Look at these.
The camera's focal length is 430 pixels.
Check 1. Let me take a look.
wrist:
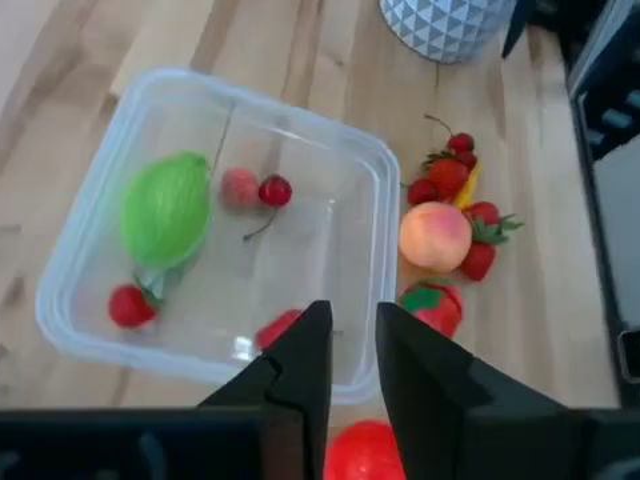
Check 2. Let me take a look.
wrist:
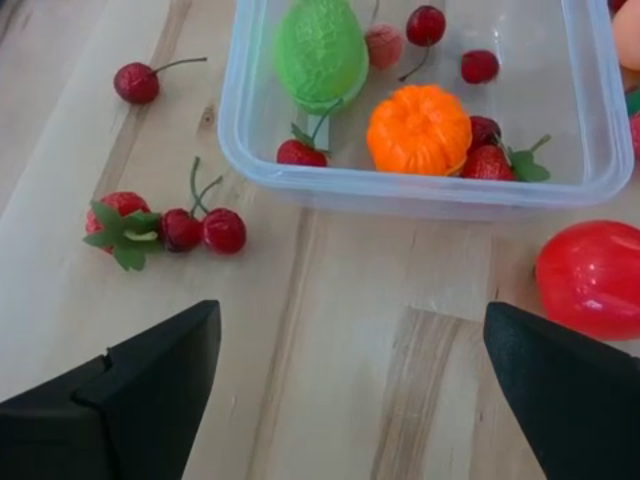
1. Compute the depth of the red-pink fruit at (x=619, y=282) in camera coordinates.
17.8 cm
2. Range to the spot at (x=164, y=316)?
21.6 cm
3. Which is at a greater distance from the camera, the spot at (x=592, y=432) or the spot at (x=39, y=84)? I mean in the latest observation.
the spot at (x=39, y=84)
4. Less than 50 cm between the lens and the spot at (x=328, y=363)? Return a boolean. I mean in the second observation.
true
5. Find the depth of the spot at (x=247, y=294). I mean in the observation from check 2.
22.1 cm
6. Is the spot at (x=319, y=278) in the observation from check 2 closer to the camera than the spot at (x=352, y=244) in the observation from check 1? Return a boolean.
true
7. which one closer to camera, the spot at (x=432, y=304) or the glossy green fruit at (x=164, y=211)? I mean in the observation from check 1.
the glossy green fruit at (x=164, y=211)
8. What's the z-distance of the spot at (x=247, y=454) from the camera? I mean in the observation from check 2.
19.7 cm
